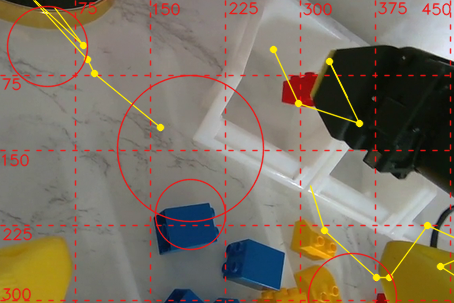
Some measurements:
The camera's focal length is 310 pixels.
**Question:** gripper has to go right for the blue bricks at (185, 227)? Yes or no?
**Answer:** No

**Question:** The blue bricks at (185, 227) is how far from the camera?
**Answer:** 235 mm

